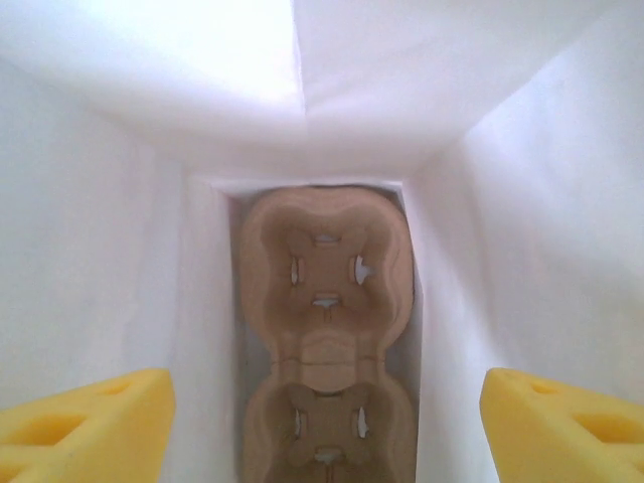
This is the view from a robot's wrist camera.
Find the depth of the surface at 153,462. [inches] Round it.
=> The depth is 3 inches.
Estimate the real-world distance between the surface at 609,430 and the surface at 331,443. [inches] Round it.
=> The distance is about 9 inches.
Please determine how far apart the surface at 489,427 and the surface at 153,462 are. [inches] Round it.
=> roughly 3 inches
